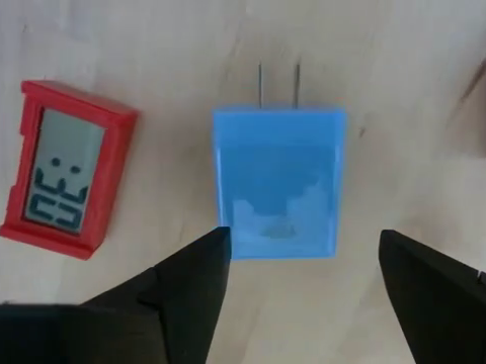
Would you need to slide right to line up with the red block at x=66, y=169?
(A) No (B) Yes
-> (A) No
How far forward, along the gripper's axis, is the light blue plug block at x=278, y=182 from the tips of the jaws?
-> 0.4 inches.
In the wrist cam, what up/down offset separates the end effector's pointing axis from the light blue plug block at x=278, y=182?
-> 0.7 inches up.
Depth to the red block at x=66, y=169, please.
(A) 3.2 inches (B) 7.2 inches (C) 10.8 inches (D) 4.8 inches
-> (D) 4.8 inches
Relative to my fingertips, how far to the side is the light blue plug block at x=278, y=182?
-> 0.3 inches left.
